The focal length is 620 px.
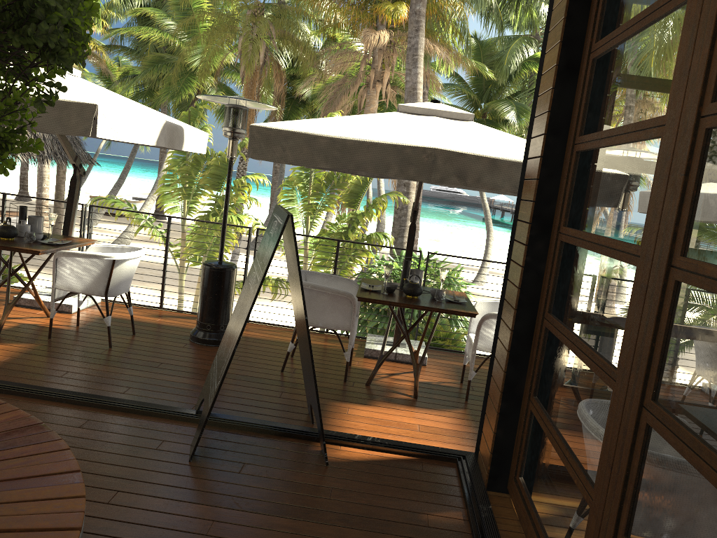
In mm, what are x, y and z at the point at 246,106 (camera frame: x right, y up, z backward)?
(-971, 1298, -5365)

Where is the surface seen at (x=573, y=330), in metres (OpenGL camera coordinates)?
(0.96, -0.33, -2.78)

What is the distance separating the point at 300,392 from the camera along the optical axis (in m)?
4.62

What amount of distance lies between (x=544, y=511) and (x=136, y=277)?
1674cm

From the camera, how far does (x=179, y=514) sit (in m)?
2.85

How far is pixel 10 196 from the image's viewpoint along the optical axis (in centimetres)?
3763

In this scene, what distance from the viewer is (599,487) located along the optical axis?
2.18 m

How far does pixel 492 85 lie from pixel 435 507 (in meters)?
31.4

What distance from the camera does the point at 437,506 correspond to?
3.23 meters

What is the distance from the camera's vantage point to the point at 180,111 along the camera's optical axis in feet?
110

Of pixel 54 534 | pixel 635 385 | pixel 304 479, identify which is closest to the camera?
pixel 54 534

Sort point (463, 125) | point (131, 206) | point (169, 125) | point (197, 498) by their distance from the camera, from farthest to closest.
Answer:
point (131, 206), point (169, 125), point (463, 125), point (197, 498)

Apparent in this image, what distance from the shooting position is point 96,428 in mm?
3596

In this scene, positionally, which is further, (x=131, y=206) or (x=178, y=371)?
(x=131, y=206)

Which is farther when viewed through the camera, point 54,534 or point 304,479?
point 304,479

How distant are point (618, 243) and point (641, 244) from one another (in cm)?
21

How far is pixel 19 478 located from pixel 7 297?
363 centimetres

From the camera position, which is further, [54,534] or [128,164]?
[128,164]

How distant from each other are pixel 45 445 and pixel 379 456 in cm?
202

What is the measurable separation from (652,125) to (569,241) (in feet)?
2.91

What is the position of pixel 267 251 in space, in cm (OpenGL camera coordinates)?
(-52, 3, -352)

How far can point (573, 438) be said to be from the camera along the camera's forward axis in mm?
2584

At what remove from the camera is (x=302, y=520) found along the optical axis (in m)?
2.94
